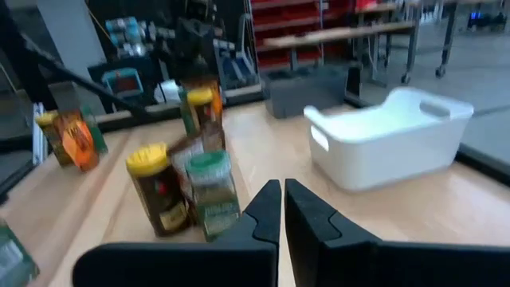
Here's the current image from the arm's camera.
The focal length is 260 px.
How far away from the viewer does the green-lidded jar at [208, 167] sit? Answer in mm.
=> 237 mm.
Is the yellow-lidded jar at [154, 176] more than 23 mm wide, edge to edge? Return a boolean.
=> True
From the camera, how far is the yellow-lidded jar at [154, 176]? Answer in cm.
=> 27.2 cm.
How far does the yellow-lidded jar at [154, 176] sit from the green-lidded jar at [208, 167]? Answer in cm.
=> 7.3 cm.
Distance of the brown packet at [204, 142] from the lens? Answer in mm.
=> 293 mm.
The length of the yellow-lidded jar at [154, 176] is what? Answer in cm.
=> 10.7 cm.
